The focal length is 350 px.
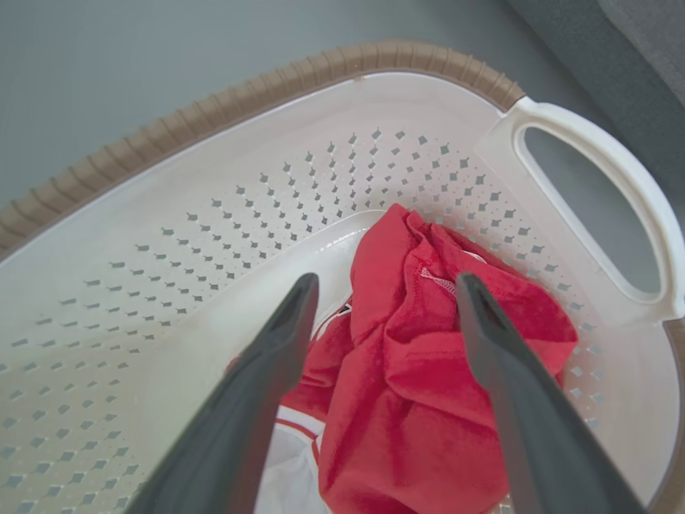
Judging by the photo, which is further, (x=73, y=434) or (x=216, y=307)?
(x=216, y=307)

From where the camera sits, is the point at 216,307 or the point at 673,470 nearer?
the point at 673,470

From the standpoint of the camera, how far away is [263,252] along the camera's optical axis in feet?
0.83

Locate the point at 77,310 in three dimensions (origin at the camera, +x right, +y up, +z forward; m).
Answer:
(-0.127, -0.026, 0.178)

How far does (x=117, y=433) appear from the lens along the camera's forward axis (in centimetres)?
23.0

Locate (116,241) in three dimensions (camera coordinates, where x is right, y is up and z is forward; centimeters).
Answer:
(-9.8, 0.7, 16.2)

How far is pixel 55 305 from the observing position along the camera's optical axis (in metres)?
0.17

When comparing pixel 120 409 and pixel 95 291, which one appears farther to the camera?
pixel 120 409

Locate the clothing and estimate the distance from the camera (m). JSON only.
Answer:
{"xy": [414, 370], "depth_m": 0.180}

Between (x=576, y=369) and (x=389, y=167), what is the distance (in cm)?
16.2

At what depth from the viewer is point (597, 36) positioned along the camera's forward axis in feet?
0.72

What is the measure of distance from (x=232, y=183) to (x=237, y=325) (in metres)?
0.13

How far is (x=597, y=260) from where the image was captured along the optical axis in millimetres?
150

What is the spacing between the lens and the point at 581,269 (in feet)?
0.52

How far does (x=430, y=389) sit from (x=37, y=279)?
17.9 cm

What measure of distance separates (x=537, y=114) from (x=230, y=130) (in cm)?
12.7

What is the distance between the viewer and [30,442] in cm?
17.3

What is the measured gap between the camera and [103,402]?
22.6 centimetres
